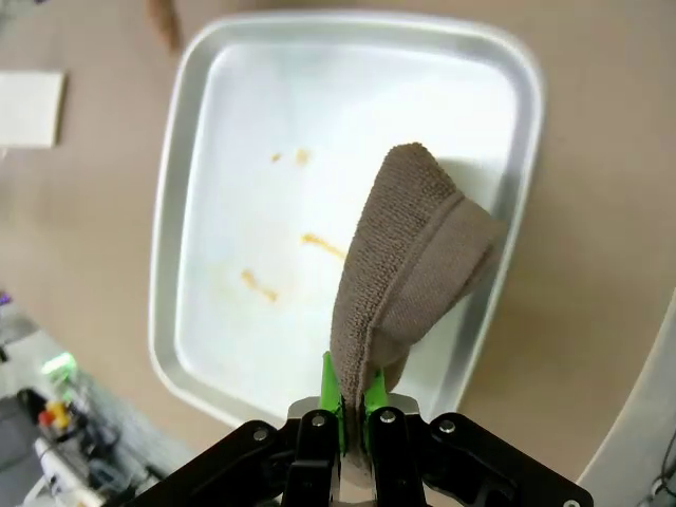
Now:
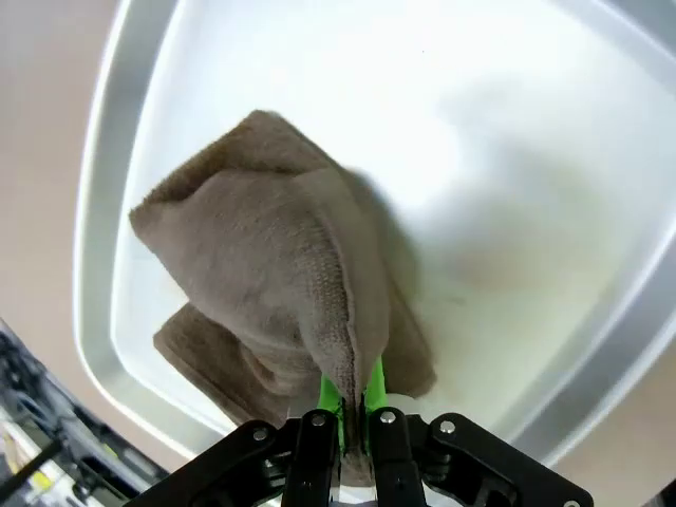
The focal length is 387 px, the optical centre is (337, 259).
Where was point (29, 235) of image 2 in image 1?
[112, 286]
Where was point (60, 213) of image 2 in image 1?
[138, 262]
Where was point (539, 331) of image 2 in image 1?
hidden
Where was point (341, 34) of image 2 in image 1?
[285, 118]
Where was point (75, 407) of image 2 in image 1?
[147, 466]
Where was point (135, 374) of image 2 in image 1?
[194, 371]
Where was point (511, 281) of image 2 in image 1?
hidden
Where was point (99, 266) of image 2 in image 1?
[168, 285]
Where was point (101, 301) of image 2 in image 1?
[170, 312]
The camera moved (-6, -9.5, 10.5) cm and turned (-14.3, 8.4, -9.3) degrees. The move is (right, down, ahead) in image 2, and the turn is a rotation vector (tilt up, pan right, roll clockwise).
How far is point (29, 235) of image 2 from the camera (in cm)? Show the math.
Match in image 1: (112, 286)
Lens distortion: too large to triangulate
Depth ≈ 26.3 cm
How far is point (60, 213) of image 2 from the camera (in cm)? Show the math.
Match in image 1: (138, 262)
Lens distortion: too large to triangulate
Depth ≈ 23.8 cm
